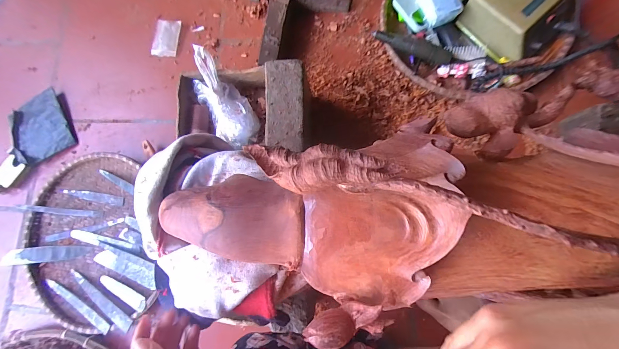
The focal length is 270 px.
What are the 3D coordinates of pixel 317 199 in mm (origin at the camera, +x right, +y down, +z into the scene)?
(7, 20, 213)

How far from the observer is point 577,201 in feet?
0.727

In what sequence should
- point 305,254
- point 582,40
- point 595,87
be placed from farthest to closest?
point 582,40 > point 595,87 > point 305,254

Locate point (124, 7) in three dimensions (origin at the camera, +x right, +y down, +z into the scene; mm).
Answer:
(-418, -377, 603)

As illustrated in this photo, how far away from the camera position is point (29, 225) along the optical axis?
55.0 centimetres

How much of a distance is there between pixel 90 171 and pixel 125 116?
13.5 cm

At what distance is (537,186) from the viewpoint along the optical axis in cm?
22.7

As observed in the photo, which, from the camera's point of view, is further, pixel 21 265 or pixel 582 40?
pixel 21 265

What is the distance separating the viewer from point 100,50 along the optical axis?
0.591 metres

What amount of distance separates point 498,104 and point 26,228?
0.846m

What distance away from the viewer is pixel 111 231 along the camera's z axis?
0.547 meters

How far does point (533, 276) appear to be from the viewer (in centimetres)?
23.5

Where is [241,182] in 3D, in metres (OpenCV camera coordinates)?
(-0.062, 0.007, 0.241)

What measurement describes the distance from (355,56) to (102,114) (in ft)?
1.832

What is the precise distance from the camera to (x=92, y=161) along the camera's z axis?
1.786 ft

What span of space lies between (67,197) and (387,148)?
26.49 inches

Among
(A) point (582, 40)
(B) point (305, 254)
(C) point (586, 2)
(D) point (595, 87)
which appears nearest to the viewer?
(B) point (305, 254)

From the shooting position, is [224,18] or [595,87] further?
[224,18]

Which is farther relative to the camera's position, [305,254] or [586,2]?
[586,2]

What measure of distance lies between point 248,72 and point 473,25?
412 mm

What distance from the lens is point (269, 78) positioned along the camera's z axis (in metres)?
0.413

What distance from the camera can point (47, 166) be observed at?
0.581 metres

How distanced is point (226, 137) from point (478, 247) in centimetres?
38.7
